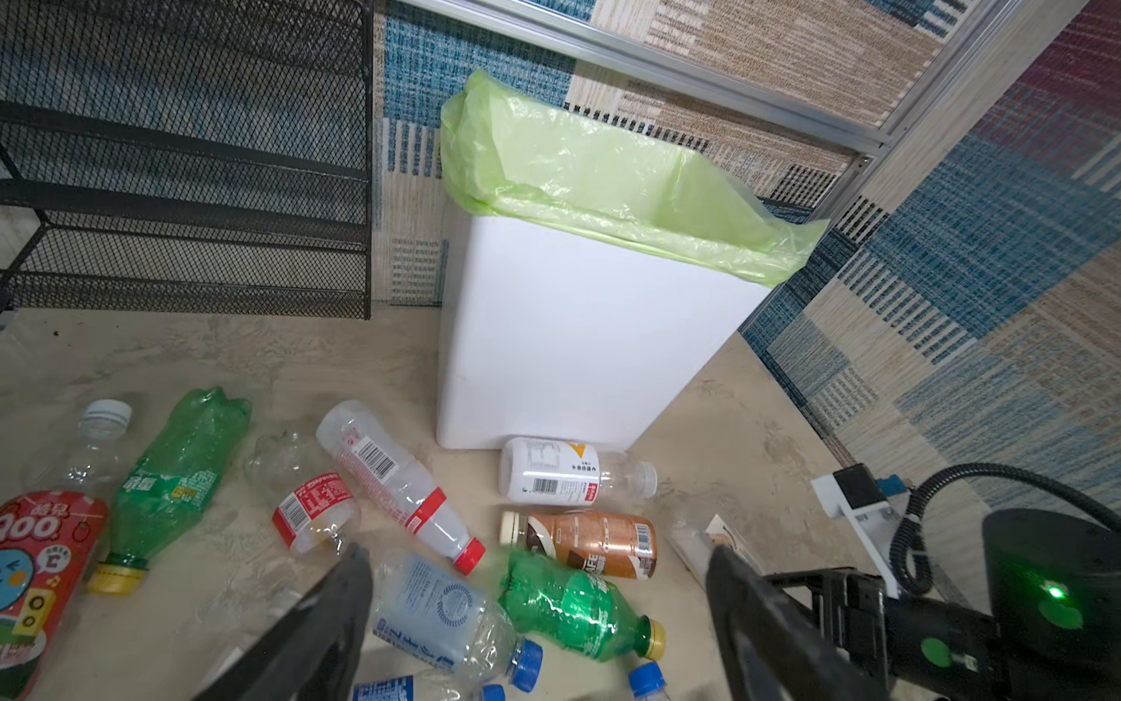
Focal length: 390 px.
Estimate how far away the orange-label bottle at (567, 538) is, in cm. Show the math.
Actual size ≈ 15.9 cm
Endpoints: (501, 530), (656, 550)
Size in pixels = √((656 - 501)² + (550 - 530)²) = 156 px
Distance from the camera = focal length × actual size / size in pixels = 390 × 15.9 / 156 = 39.8 cm
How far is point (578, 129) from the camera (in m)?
0.424
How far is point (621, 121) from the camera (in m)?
0.522
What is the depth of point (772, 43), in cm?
49.3
